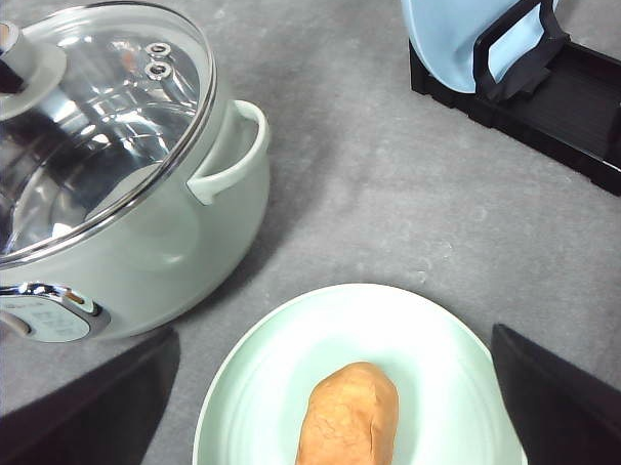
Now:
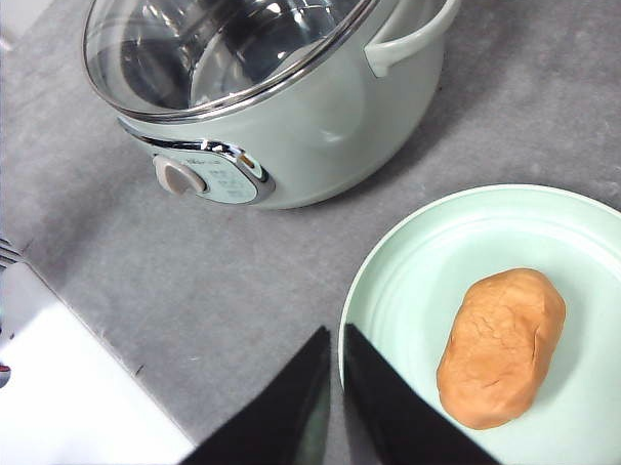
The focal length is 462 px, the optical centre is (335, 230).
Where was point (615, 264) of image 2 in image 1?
[432, 344]
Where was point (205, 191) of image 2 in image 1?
[30, 333]
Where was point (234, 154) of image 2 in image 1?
[58, 293]
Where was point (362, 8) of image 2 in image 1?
[183, 145]
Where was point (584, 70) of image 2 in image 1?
[386, 180]
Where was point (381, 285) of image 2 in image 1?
[234, 401]
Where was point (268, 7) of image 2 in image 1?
[95, 138]
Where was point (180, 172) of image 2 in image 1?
[0, 318]
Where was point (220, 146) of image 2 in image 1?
[43, 288]
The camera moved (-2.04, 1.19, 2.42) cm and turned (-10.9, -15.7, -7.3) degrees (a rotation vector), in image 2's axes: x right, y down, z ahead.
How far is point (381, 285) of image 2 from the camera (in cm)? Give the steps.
Match in image 1: (234, 401)
Lens distortion: small
Corrected for the turn = (234, 401) rotated by (10.9, 15.7, 7.3) degrees = (350, 298)
Parallax in x = 350 - 381 = -31 px
Pixels from centre = 350 - 335 = 15 px
Depth = (focal length * move right - pixels from centre * move ahead) / parallax = (462 * (-2.04) - 15 * 2.42) / (-31) = (-942.48 - 36.3) / (-31) = -978.78 / (-31) = 31.6 cm
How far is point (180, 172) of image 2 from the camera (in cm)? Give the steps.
Match in image 1: (0, 318)
Lens distortion: small
Corrected for the turn = (0, 318) rotated by (10.9, 15.7, 7.3) degrees = (165, 193)
Parallax in y = 193 - 172 = 21 px
Pixels from centre = 193 - 230 = -37 px
Depth = (focal length * move down - pixels from centre * move ahead) / parallax = (462 * 1.19 - (-37) * 2.42) / 21 = (549.78 - (-89.54)) / 21 = 639.32 / 21 = 30.4 cm
